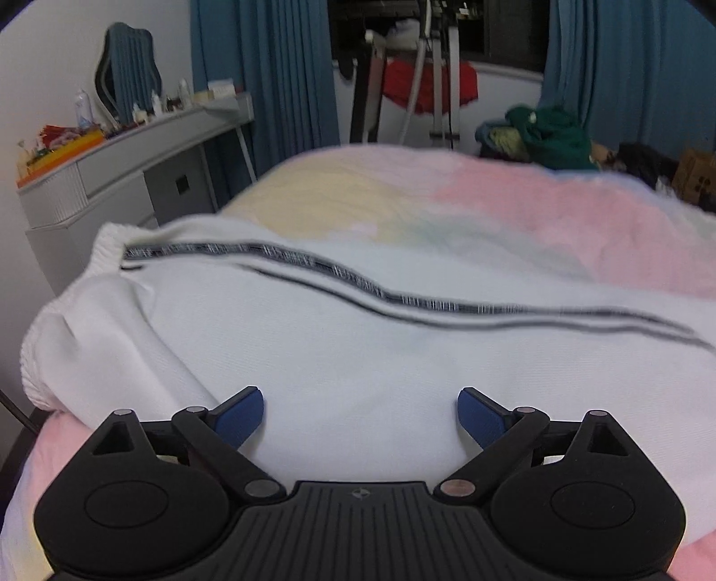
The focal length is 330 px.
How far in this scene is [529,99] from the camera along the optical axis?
1.433m

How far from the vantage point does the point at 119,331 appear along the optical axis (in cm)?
17.0

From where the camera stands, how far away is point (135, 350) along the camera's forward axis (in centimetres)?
16.3

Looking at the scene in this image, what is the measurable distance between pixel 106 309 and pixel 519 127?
161.1 cm

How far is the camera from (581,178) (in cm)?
54.9

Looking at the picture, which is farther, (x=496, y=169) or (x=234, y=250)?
(x=496, y=169)

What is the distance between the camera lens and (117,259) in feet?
0.887

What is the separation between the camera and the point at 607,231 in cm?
40.7

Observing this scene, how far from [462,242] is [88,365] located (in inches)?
14.91

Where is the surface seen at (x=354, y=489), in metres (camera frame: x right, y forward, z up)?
(-0.002, 0.061, -0.036)

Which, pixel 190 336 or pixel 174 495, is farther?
pixel 190 336

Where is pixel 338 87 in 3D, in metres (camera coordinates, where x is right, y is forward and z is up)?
(-0.153, 1.665, 1.313)

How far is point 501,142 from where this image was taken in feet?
4.468

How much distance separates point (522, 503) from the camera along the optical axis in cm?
5.2

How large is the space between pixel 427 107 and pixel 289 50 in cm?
98.9

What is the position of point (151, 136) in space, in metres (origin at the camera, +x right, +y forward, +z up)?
(-0.833, 0.992, 0.680)

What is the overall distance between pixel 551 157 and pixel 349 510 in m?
1.511

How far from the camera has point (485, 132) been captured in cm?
144.0

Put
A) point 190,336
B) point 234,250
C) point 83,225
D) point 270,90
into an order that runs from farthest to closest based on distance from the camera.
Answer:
point 270,90 > point 83,225 > point 234,250 > point 190,336

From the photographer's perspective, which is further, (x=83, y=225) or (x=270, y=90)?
(x=270, y=90)

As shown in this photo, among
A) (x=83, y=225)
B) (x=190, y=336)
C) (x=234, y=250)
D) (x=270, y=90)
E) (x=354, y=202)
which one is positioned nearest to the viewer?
(x=190, y=336)

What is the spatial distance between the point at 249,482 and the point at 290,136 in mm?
2168

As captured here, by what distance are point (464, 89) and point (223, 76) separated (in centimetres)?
155.0
